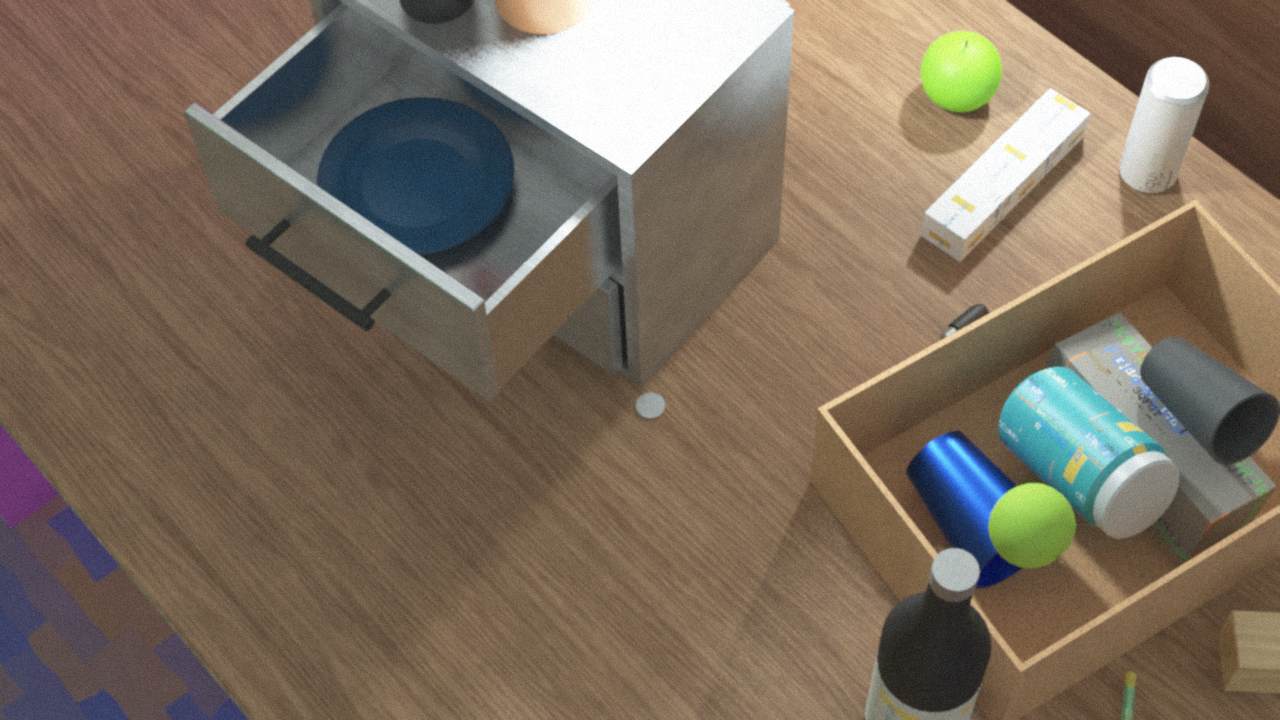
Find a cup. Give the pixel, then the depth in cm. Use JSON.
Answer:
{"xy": [1210, 400], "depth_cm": 145.0}

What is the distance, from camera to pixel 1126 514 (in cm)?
145.3

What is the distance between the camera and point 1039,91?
5.909ft

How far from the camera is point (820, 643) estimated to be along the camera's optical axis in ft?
4.952

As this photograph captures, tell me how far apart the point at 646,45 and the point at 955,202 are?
1.259 feet

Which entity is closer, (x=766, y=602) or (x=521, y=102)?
(x=521, y=102)

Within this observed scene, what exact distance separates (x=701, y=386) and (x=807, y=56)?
1.268ft

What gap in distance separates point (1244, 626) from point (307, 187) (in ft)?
2.584

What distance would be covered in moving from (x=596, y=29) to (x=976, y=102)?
0.457 metres

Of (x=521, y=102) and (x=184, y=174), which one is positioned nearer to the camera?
(x=521, y=102)

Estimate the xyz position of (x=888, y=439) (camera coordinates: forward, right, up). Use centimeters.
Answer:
(159.9, 21.0, -6.7)

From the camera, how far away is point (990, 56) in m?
1.744

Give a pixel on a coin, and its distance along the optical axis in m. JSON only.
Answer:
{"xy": [650, 405], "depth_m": 1.627}

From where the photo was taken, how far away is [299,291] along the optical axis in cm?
170.1

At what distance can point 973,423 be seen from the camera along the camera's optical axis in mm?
1609

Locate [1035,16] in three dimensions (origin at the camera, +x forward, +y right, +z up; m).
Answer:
(2.277, 0.476, 0.413)

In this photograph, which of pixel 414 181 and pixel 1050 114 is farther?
pixel 1050 114

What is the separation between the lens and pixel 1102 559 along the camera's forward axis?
5.048 feet

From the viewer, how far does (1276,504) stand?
1561mm
